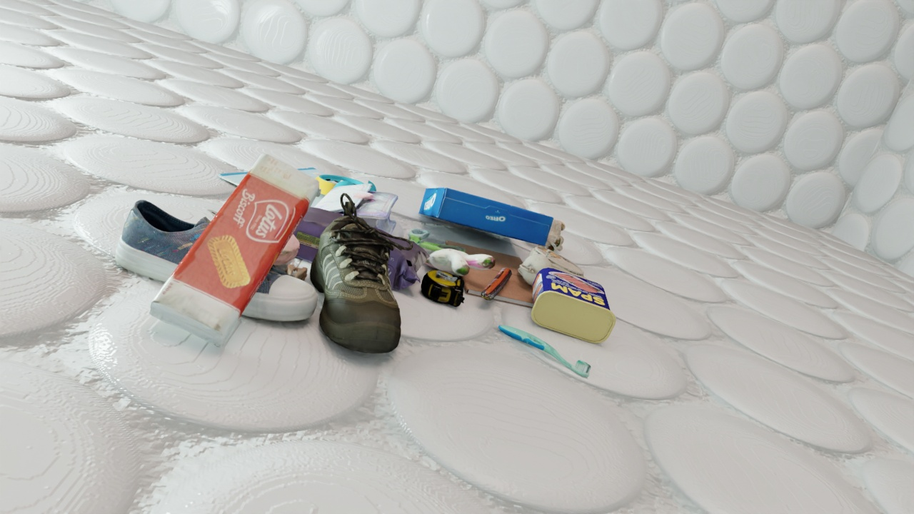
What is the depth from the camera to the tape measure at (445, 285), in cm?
91.6
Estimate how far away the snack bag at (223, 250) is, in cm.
68.5
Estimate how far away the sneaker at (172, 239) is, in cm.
72.9
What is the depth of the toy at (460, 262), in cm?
98.8
